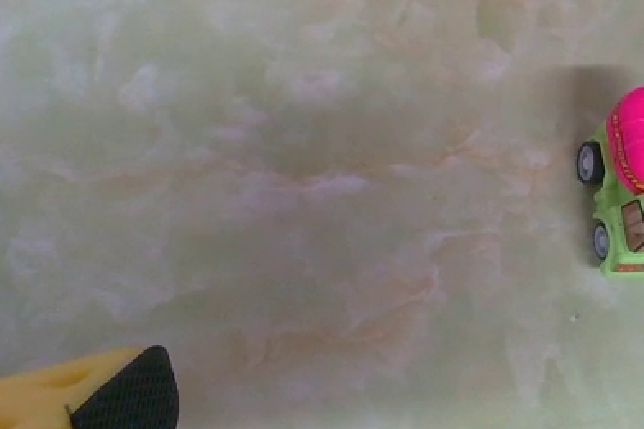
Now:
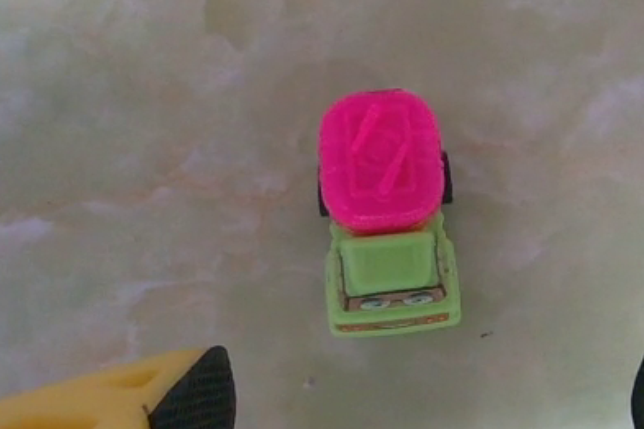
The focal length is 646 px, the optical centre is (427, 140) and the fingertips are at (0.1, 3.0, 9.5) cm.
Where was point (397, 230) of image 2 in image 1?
out of view
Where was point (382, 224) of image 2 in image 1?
out of view
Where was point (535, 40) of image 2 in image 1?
out of view
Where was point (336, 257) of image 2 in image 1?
[626, 211]
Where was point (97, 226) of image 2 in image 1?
[402, 185]
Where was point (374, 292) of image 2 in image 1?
out of view
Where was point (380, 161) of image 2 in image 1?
out of view
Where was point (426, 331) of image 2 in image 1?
out of view
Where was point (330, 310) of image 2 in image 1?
[614, 252]
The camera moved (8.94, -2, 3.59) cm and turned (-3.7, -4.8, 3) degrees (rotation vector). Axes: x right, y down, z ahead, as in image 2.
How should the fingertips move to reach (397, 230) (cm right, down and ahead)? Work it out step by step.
Match in image 1: out of view, so can't triangulate
Depth ~ 13.1 cm
Right of the camera = (x - centre x) * depth / focal length = (397 - 427) * 13.1 / 646 = -0.6 cm
Down from the camera = (y - centre y) * depth / focal length = (230 - 140) * 13.1 / 646 = 1.8 cm
Offset = (right, down, depth) - fingertips = (-0.6, 1.8, 13.1) - (0.1, 3.0, 9.5) = (-0.7, -1.2, 3.6) cm
Is that point where the fingertips would close? no
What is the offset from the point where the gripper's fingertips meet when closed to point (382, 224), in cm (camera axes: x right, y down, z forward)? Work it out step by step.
Match in image 1: out of view, so can't triangulate
Depth ~ 12.8 cm
Right of the camera = (x - centre x) * depth / focal length = (382 - 427) * 12.8 / 646 = -0.9 cm
Down from the camera = (y - centre y) * depth / focal length = (224 - 140) * 12.8 / 646 = 1.7 cm
Offset = (right, down, depth) - fingertips = (-0.9, 1.7, 12.8) - (0.1, 3.0, 9.5) = (-1.0, -1.3, 3.3) cm
Is that point where the fingertips would close? no
